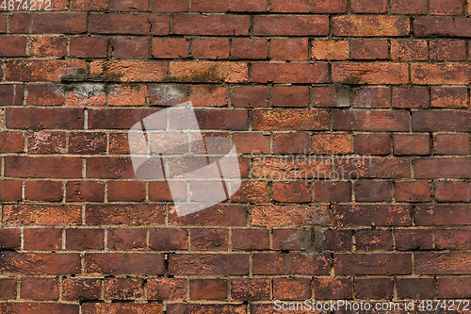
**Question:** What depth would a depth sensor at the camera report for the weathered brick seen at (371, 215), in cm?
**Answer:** 100.0

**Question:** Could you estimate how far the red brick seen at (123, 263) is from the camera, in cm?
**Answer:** 99.0

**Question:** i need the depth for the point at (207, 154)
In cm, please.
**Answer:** 100.2

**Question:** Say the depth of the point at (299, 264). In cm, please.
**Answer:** 99.2

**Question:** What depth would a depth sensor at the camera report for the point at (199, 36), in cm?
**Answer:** 101.5

